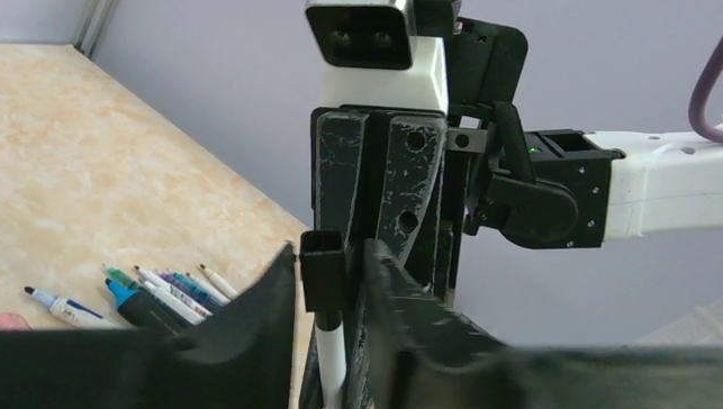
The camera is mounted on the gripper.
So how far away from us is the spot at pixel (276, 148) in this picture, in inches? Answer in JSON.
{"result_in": 28.8}
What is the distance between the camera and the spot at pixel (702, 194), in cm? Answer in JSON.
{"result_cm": 29.2}
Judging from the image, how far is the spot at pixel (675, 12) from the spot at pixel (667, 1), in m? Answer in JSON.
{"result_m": 0.016}
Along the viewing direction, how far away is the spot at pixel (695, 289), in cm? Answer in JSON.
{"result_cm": 65.0}
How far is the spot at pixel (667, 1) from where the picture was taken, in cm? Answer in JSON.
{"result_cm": 56.8}
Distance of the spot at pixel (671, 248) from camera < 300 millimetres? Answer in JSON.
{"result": false}
